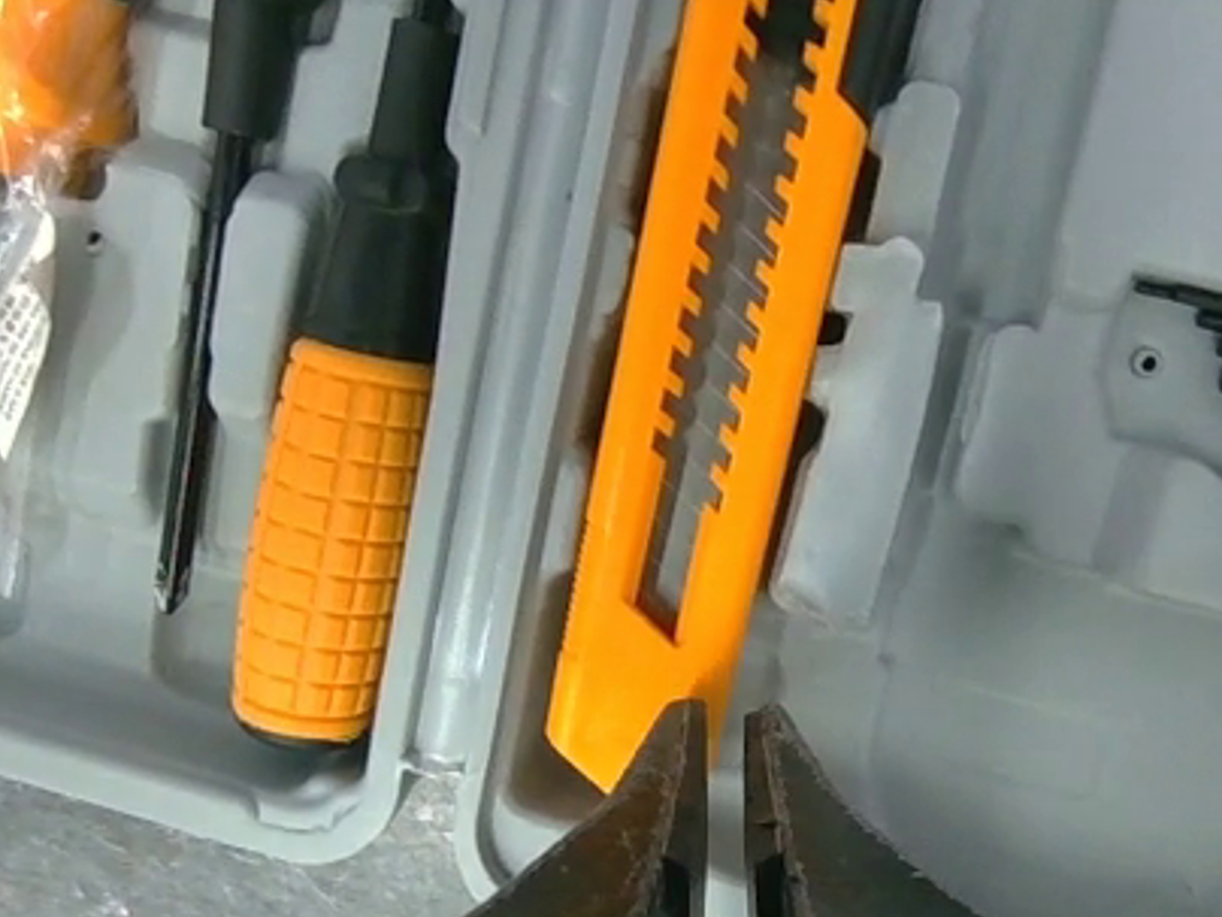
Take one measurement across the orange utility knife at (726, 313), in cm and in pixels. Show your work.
True size ≈ 2.4 cm
Endpoints: (630, 291), (818, 335)
Size in pixels = sqrt((818 - 630)^2 + (335 - 291)^2) = 193 px
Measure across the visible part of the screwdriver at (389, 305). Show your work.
True size ≈ 1.6 cm
Endpoints: (316, 292), (438, 314)
Size in pixels = sqrt((438 - 316)^2 + (314 - 292)^2) = 124 px
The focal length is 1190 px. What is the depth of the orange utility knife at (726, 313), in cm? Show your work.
Depth = focal length * true size / size in pixels = 1190 * 2.4 / 193 = 14.8 cm
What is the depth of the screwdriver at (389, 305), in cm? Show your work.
Depth = focal length * true size / size in pixels = 1190 * 1.6 / 124 = 15.4 cm
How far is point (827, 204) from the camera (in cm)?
14.3
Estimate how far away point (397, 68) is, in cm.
14.6
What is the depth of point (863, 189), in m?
0.147
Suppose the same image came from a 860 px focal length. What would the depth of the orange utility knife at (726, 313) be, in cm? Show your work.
Depth = focal length * true size / size in pixels = 860 * 2.4 / 193 = 10.7 cm
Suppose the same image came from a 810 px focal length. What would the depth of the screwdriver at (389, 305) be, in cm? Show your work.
Depth = focal length * true size / size in pixels = 810 * 1.6 / 124 = 10.5 cm
